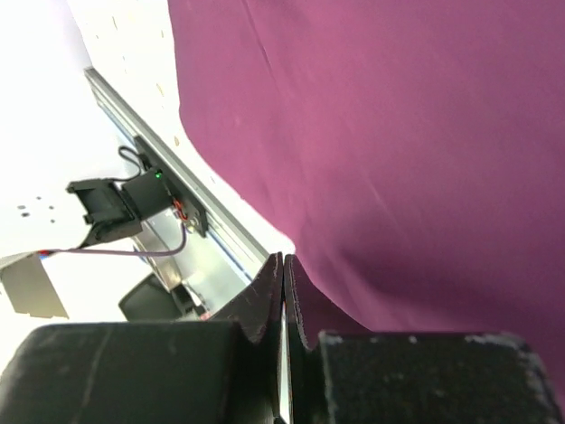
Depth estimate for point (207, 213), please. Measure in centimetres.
That's 48.7 centimetres.

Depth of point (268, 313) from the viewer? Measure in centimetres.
Roughly 8.4 centimetres from the viewpoint.

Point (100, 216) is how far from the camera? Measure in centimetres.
I'd estimate 45.3 centimetres.

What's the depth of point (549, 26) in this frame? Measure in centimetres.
6.4 centimetres or so.

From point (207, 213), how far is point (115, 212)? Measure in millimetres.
I'd say 120 millimetres.

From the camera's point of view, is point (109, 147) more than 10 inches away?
Yes.

